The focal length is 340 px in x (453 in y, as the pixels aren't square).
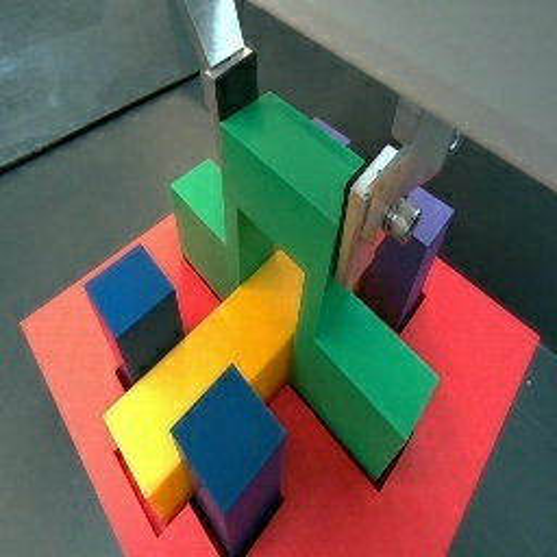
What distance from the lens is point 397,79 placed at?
0.066 meters

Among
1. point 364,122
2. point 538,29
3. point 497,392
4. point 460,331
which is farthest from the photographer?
point 364,122

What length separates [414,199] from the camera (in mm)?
189

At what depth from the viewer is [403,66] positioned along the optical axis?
0.064m

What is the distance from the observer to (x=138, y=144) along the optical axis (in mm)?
393

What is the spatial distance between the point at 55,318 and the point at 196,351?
10.5 centimetres

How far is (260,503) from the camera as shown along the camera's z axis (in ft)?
0.454

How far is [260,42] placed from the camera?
0.398m

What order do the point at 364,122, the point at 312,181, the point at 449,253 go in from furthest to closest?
the point at 364,122, the point at 449,253, the point at 312,181

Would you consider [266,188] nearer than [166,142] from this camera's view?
Yes

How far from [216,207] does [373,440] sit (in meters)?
0.117

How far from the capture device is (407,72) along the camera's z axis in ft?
0.209

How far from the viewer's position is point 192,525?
15.5 cm

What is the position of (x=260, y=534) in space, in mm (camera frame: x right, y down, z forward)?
(-6, 93, 162)

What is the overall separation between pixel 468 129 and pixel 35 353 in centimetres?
22.6

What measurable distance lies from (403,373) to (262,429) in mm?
64

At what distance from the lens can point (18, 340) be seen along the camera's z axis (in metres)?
0.262

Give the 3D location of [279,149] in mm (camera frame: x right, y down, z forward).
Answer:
(3, -36, 126)

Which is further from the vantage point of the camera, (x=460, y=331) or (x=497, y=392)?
(x=460, y=331)

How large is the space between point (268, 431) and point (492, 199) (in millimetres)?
244

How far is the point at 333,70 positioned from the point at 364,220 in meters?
0.279

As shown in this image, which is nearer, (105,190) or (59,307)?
(59,307)

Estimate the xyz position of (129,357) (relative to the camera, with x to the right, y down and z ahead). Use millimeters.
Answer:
(-64, 27, 151)
